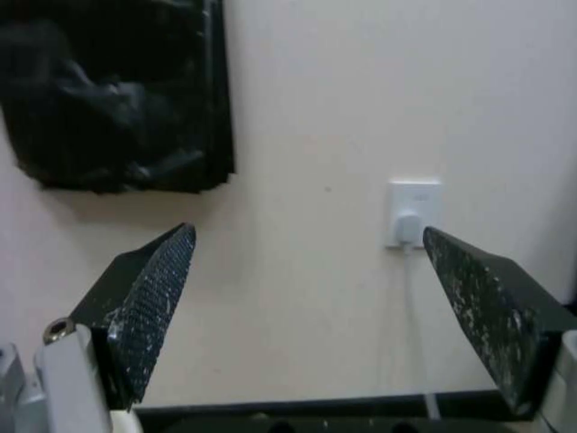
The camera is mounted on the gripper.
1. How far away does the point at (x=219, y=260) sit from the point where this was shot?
51.8 centimeters.
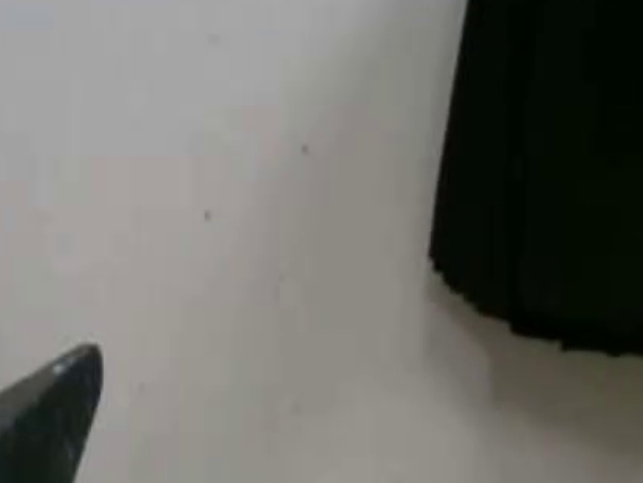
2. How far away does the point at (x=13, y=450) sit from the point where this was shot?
9.6 centimeters.
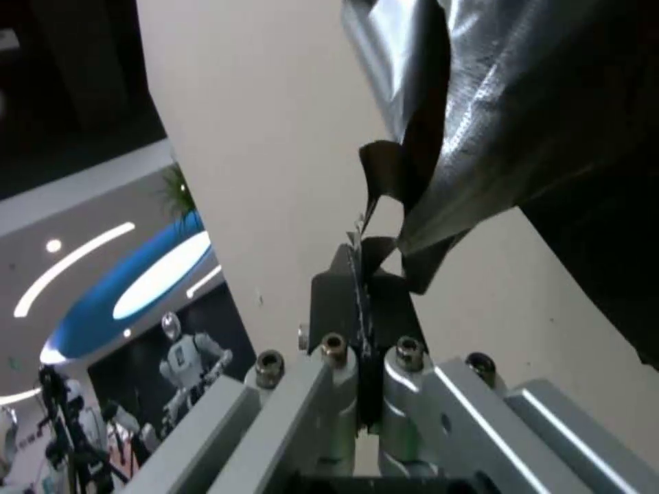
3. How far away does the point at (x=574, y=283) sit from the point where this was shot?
37.1 centimeters.
